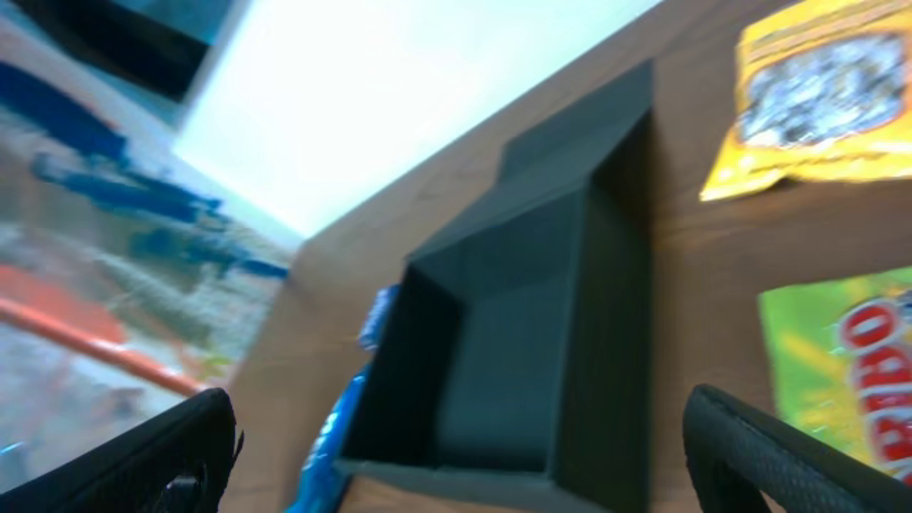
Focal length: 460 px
Give me the side offset to the yellow packet, measured from the fingertips.
Answer:
right 20.0cm
how far ahead along the gripper direction is the yellow packet
Answer:
18.5cm
